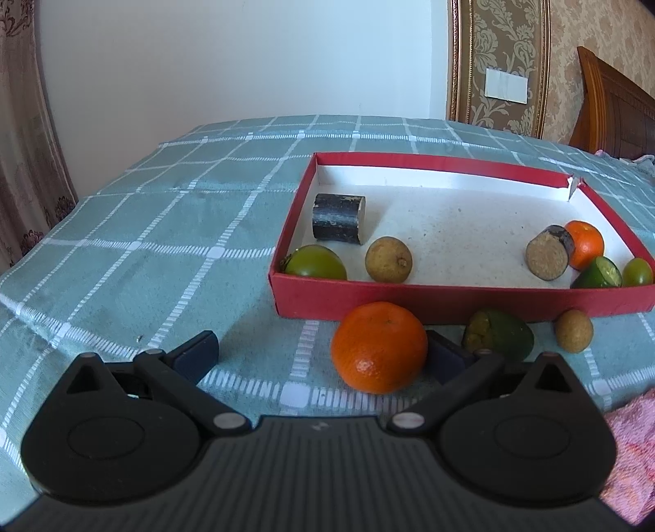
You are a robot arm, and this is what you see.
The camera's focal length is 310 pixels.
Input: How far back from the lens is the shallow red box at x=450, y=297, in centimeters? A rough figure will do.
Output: Maybe 14 cm.
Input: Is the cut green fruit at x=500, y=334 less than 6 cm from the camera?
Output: no
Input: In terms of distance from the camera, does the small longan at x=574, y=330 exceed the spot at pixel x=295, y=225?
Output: no
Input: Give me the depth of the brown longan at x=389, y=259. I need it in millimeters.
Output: Approximately 170 mm.
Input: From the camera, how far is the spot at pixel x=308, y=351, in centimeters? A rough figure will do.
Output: That's 15 cm.
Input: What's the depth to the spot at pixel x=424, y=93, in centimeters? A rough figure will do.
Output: The depth is 75 cm.
